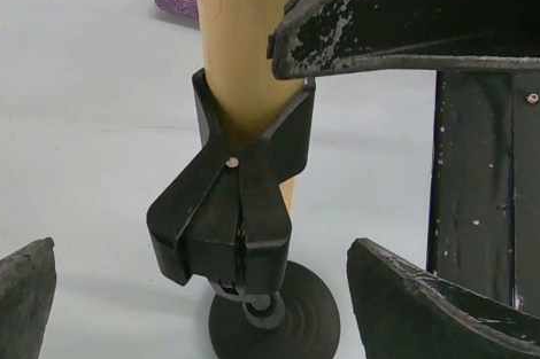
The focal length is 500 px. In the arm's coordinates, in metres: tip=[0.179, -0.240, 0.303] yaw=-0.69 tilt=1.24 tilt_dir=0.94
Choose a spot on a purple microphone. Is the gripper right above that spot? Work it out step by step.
Purple microphone: at (176, 2)
Spot straight below the gripper: (200, 250)
Offset right in the picture ≈ -0.081 m
Offset up in the picture ≈ 0.340 m
Picture right, in the arm's axes = (cos(yaw), sin(yaw)) = (cos(-0.69), sin(-0.69)) = (0.771, -0.637)
Picture up, in the arm's axes = (-sin(yaw), cos(yaw)) = (0.637, 0.771)
Move = offset right * picture right + offset up * picture up = -0.081 * (0.771, -0.637) + 0.340 * (0.637, 0.771) = (0.154, 0.314) m
Target = tip + move = (0.179, -0.240) + (0.154, 0.314) = (0.333, 0.074) m
Distance to move = sqrt(0.154^2 + 0.314^2) = 0.350 m
Lined up (within 0.02 m)? 0.350 >= 0.02, so no
